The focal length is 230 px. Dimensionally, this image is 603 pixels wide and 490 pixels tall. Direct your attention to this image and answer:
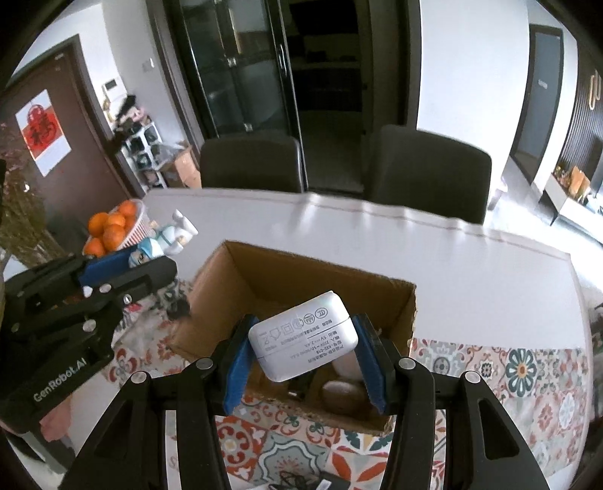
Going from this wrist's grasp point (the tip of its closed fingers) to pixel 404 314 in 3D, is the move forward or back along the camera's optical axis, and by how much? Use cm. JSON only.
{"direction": "forward", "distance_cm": 10.3}

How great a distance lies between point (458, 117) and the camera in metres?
0.839

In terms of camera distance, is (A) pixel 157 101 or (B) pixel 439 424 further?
(A) pixel 157 101

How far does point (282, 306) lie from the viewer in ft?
1.217

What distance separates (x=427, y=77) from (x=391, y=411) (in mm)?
1279

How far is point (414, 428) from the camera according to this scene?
4.6 cm

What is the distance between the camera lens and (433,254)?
0.411 meters

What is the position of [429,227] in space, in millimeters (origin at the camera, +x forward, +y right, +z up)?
(454, 273, 71)

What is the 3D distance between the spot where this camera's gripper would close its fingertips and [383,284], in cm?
12.8

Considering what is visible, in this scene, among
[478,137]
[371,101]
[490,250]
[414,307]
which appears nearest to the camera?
[414,307]

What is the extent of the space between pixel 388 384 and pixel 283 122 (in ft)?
5.203

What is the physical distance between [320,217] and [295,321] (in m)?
0.431

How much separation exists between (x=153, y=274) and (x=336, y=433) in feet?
0.994

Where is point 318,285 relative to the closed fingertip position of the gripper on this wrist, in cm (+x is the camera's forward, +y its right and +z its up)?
(14.8, 1.6, 0.6)

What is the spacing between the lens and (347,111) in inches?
103.02

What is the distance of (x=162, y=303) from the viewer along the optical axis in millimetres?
417

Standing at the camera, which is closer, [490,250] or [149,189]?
[490,250]

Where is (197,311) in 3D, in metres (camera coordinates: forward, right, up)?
(0.253, -0.128, -0.063)

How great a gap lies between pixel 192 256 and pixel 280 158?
33.3 centimetres

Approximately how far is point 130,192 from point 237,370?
93.21 inches

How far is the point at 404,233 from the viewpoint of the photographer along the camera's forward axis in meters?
0.452

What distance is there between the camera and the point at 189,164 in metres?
1.584

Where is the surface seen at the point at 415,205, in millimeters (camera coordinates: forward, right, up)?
(624, 330, 162)

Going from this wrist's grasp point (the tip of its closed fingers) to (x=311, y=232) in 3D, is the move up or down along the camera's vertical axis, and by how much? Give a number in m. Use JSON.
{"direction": "up", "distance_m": 0.093}

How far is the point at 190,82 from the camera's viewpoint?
1.141 m

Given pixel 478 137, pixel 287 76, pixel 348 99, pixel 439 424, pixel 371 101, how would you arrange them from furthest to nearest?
1. pixel 348 99
2. pixel 371 101
3. pixel 287 76
4. pixel 478 137
5. pixel 439 424
